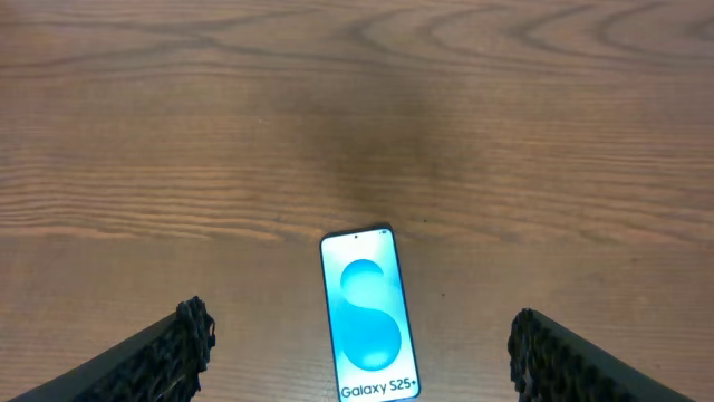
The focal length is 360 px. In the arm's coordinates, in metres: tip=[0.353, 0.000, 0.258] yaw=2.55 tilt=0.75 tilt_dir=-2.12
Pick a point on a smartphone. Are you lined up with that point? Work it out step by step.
Smartphone: at (370, 331)
Spot straight below the gripper: (369, 316)
Error right in the image ~ 0.001 m
Error up in the image ~ -0.012 m
Image right, in the arm's axes = (cos(yaw), sin(yaw)) = (cos(2.55), sin(2.55)) = (-0.830, 0.558)
Image up, in the arm's axes = (-sin(yaw), cos(yaw)) = (-0.558, -0.830)
Move = error right * image right + error up * image up = 0.001 * (-0.830, 0.558) + (-0.012) * (-0.558, -0.830) = (0.006, 0.011) m
New position = tip + move = (0.353, 0.000) + (0.006, 0.011) = (0.359, 0.011) m
Distance to move = sqrt(0.006**2 + 0.011**2) = 0.013 m
Lined up (within 0.02 m)? 0.013 < 0.02, so yes
